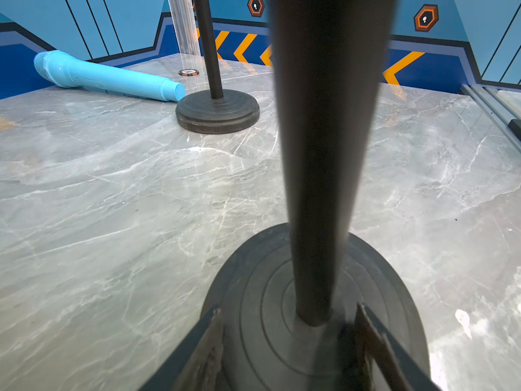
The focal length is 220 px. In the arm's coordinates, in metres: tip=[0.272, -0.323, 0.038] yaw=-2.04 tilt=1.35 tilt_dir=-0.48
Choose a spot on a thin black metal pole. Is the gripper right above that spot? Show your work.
Thin black metal pole: pixel (213, 72)
Going straight down, the gripper lands at: (290, 318)
Offset right in the image: about -0.099 m
Offset up in the image: about 0.265 m
Image right, in the arm's axes = (cos(yaw), sin(yaw)) = (cos(-2.04), sin(-2.04)) = (-0.452, -0.892)
Image up, in the arm's axes = (-sin(yaw), cos(yaw)) = (0.892, -0.452)
Move = offset right * image right + offset up * image up = -0.099 * (-0.452, -0.892) + 0.265 * (0.892, -0.452) = (0.281, -0.031) m
New position = tip + move = (0.272, -0.323) + (0.281, -0.031) = (0.553, -0.354) m
Distance to move = sqrt(0.281^2 + (-0.031)^2) = 0.283 m
Lined up (within 0.02 m)? 0.283 >= 0.02, so no
